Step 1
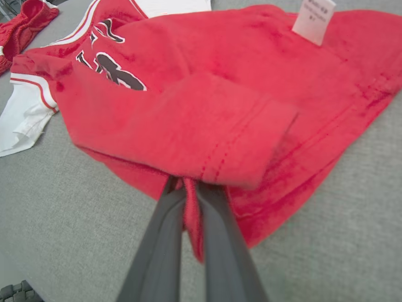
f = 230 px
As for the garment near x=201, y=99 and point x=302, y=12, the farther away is point x=302, y=12.
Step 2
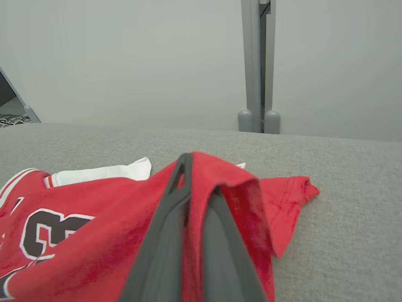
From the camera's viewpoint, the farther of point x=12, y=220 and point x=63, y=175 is point x=63, y=175.
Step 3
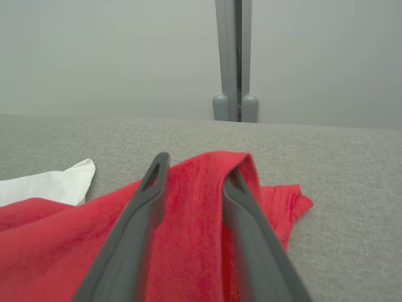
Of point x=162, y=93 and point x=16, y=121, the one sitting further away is point x=162, y=93.
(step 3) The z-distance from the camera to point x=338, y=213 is 162 mm.
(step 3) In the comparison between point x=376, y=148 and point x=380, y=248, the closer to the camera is point x=380, y=248.
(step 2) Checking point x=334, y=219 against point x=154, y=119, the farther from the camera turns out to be point x=154, y=119.
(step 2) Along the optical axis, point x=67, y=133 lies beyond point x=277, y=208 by 233 mm.
